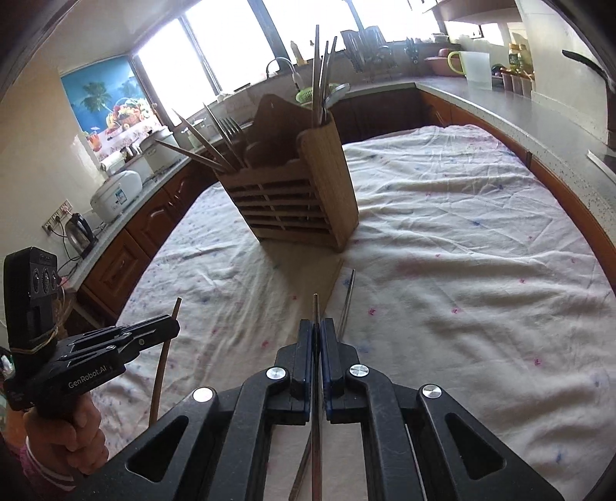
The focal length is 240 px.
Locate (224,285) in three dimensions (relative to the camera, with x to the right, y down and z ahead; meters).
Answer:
(-0.110, 0.027, 0.281)

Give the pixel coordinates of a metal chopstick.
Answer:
(316, 308)

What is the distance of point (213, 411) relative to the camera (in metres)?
0.054

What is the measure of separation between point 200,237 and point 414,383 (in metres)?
0.410

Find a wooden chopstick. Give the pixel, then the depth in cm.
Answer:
(164, 366), 22.0 cm

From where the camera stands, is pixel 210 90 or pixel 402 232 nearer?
pixel 402 232

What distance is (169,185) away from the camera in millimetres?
1084

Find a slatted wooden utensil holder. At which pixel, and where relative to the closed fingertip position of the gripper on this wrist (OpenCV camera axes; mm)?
[297,193], offset (-16, -104, 90)

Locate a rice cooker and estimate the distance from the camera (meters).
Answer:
[116, 195], 0.874 meters

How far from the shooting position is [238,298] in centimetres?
25.8

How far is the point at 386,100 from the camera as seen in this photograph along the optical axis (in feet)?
2.907

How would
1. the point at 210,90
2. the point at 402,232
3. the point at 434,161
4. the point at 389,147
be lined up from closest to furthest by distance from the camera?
the point at 402,232 < the point at 434,161 < the point at 389,147 < the point at 210,90

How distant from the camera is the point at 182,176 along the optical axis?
3.858 ft

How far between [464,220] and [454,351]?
14.9cm

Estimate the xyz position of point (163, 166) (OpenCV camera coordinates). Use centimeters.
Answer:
(-97.0, -62.8, 121.8)

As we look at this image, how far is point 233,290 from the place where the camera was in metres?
0.270

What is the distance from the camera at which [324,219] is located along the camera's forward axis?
23.1cm

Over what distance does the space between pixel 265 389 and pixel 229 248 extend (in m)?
0.300

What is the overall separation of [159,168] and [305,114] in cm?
149.4

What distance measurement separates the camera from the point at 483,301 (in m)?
0.155

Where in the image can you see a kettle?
(81, 231)

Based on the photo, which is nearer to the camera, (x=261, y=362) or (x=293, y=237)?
(x=261, y=362)
